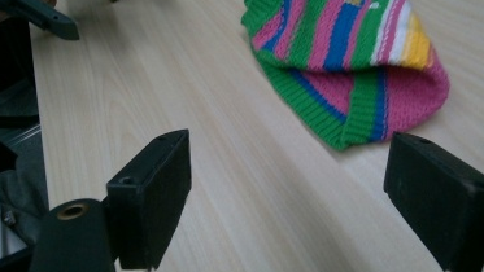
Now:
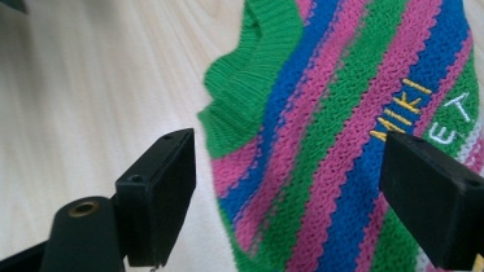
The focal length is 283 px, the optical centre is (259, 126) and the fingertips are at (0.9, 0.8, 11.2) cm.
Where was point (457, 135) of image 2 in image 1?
out of view
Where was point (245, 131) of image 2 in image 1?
[274, 6]
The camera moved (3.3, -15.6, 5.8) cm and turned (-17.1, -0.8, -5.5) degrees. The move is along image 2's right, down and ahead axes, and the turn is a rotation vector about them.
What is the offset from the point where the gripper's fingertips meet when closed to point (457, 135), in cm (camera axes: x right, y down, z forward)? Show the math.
Same point in image 1: out of view, so can't triangulate
Estimated depth ≈ 12.1 cm
Right of the camera = (x − centre x) × depth ÷ focal length = (457 − 259) × 12.1 ÷ 283 = 8.5 cm
Down from the camera = (y − centre y) × depth ÷ focal length = (135 − 126) × 12.1 ÷ 283 = 0.4 cm
Offset = (right, down, depth) − fingertips = (8.5, 0.4, 12.1) − (0.9, 0.8, 11.2) = (7.6, -0.4, 0.9) cm
Between the fingers? no
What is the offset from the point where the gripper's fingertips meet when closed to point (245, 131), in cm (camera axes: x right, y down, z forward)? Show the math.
Same point in image 1: (274, 6)
Lens distortion: small
With the camera's turn undone = (274, 6) rotated by (17.1, 0.8, 5.5) degrees = (300, -109)
Disparity in y = -109 − 131 = -240 px
Pixels from centre = -109 − 126 = -235 px
Depth = (focal length × move down − pixels from centre × move ahead) ÷ disparity = (283 × (-15.6) − (-235) × 5.8) ÷ (-240) = (-4414.8 − (-1363)) ÷ (-240) = -3051.8 ÷ (-240) = 12.7 cm
Right of the camera = (x − centre x) × depth ÷ focal length = (245 − 259) × 12.7 ÷ 283 = -0.6 cm
Down from the camera = (y − centre y) × depth ÷ focal length = (131 − 126) × 12.7 ÷ 283 = 0.2 cm
Offset = (right, down, depth) − fingertips = (-0.6, 0.2, 12.7) − (0.9, 0.8, 11.2) = (-1.5, -0.6, 1.5) cm
Between the fingers? no
